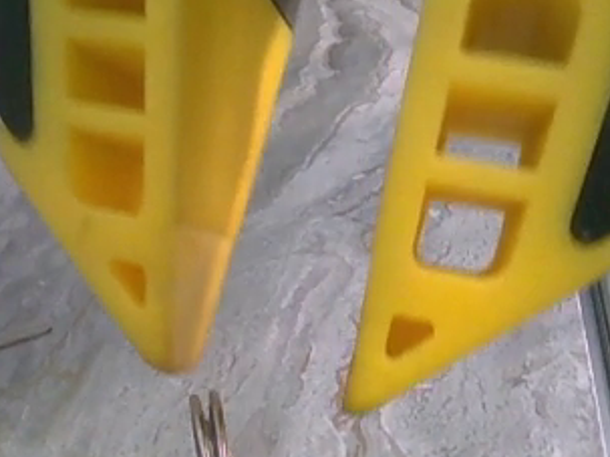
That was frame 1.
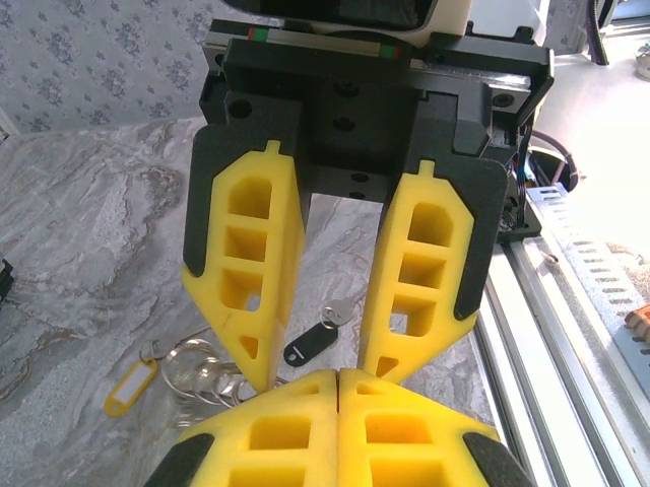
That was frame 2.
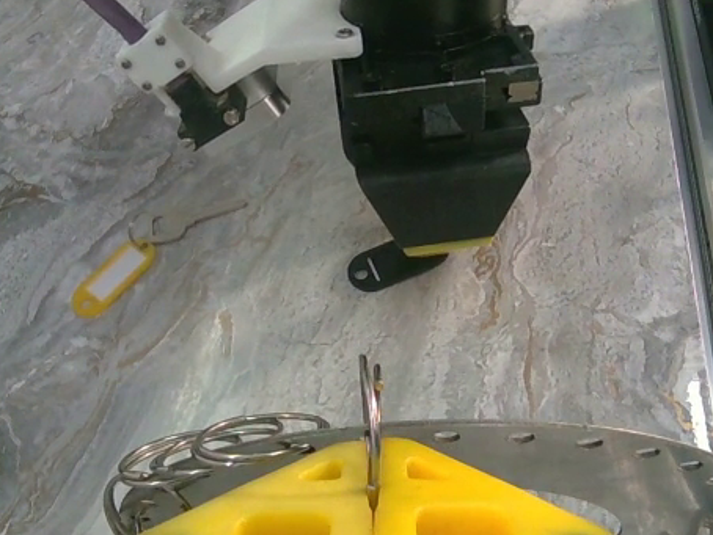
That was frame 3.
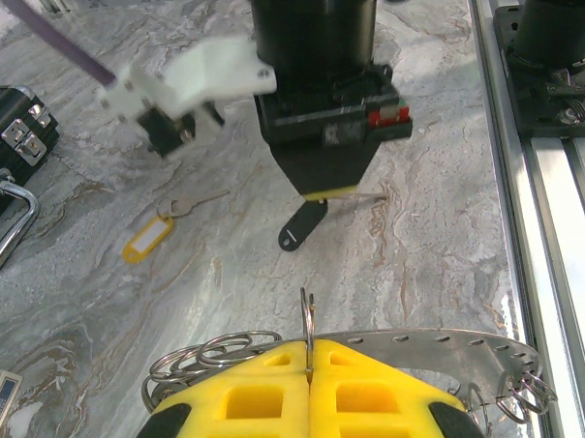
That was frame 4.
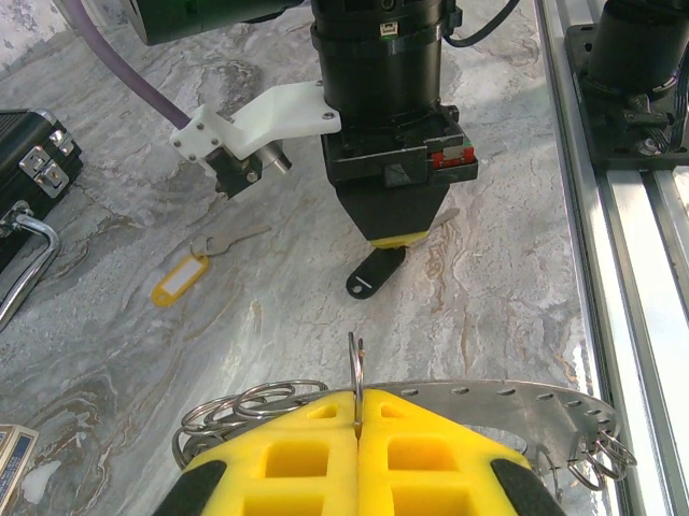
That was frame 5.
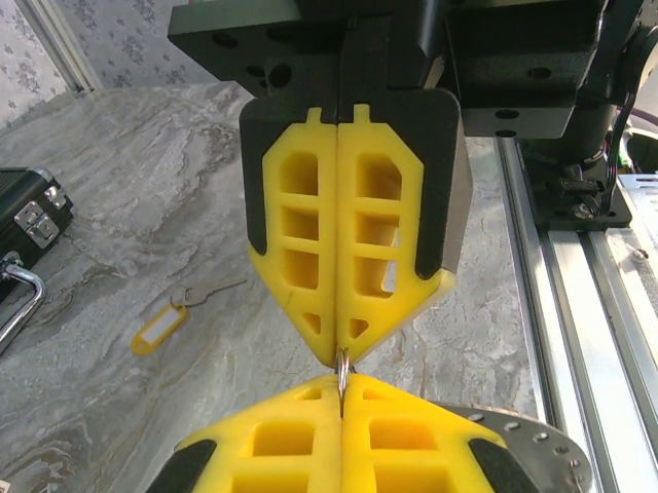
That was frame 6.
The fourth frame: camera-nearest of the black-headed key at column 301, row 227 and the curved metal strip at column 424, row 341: curved metal strip
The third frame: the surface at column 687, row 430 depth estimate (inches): 8.6
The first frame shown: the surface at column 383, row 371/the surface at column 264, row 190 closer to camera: surface at column 383, row 371
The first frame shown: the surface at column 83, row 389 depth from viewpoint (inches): 11.7
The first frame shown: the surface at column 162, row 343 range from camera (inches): 4.0
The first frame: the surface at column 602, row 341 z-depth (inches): 12.0
